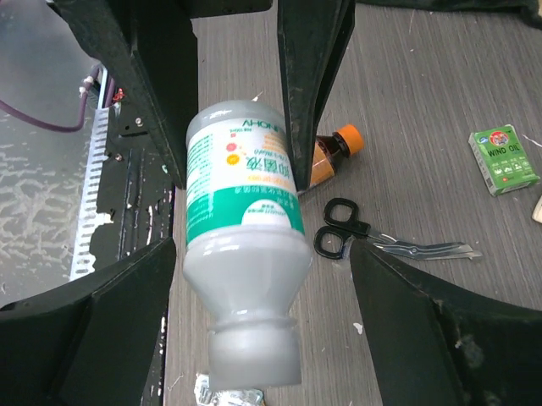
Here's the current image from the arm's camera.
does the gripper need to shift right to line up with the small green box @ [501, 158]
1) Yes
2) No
1
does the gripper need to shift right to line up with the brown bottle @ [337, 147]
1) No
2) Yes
2
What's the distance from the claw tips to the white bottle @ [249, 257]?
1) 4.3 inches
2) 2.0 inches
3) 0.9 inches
2
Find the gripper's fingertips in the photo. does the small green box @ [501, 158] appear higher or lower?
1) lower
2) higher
2
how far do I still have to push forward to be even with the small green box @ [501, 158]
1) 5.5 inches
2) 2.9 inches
1
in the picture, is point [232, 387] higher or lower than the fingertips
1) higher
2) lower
2
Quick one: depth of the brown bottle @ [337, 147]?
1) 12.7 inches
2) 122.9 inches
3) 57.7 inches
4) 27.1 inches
1
